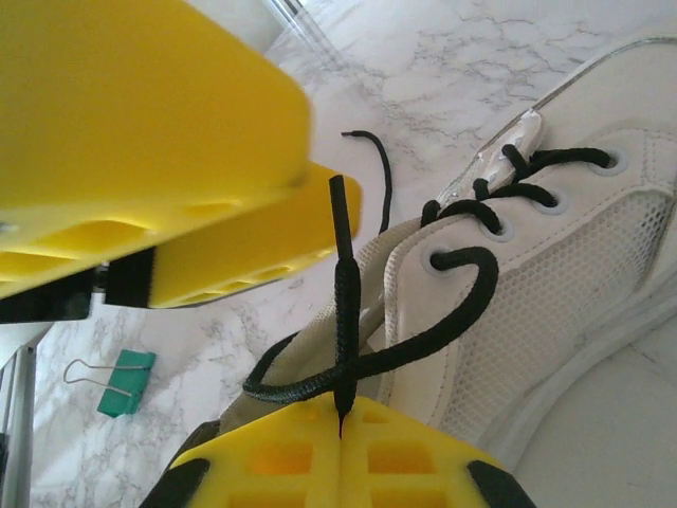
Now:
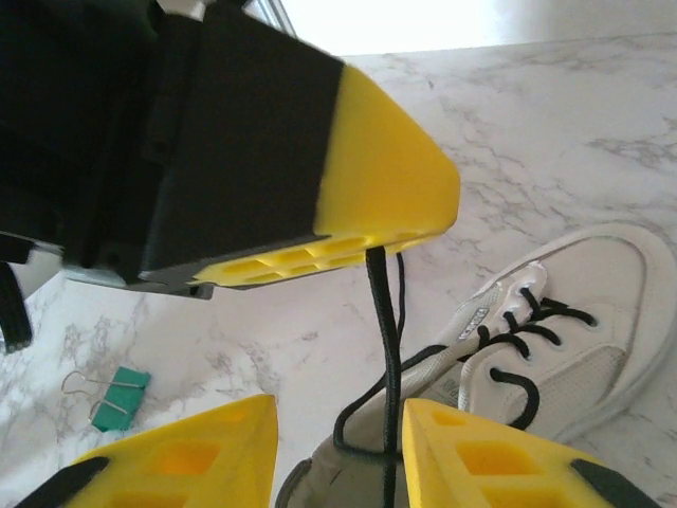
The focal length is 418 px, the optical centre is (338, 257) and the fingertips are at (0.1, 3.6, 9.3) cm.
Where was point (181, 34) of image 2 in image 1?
out of view
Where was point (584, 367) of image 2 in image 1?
[598, 232]
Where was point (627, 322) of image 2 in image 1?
[672, 149]
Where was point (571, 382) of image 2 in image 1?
[578, 258]
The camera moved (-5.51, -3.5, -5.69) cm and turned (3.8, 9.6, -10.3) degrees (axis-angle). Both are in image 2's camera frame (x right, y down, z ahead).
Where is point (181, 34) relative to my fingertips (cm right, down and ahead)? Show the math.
Same point in image 1: out of view, so can't triangulate
Depth: about 9.0 cm
Right of the camera = (x - centre x) * depth / focal length = (181 - 338) * 9.0 / 418 = -3.4 cm
Down from the camera = (y - centre y) * depth / focal length = (34 - 257) * 9.0 / 418 = -4.8 cm
From the fingertips = (right, down, depth) - fingertips = (-3.4, -4.8, 9.0) - (0.1, 3.6, 9.3) = (-3.5, -8.4, -0.3) cm
Between the fingers? no
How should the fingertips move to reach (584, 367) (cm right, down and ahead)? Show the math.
Same point in image 1: (598, 232)
Lens distortion: small
Corrected for the turn = (598, 232) rotated by (-3.8, -9.6, 10.3) degrees = (508, 298)
Parallax in x = 508 - 584 = -76 px
Pixels from centre = 508 - 338 = 170 px
Depth = (focal length * move right - pixels from centre * move ahead) / parallax = (418 * (-5.51) - 170 * (-5.69)) / (-76) = (-2303.18 - (-967.3)) / (-76) = -1335.88 / (-76) = 17.6 cm
Right of the camera = (x - centre x) * depth / focal length = (584 - 338) * 17.6 / 418 = 10.4 cm
Down from the camera = (y - centre y) * depth / focal length = (367 - 257) * 17.6 / 418 = 4.6 cm
From the fingertips = (right, down, depth) - fingertips = (10.4, 4.6, 17.6) - (0.1, 3.6, 9.3) = (10.3, 1.0, 8.3) cm
Between the fingers? no
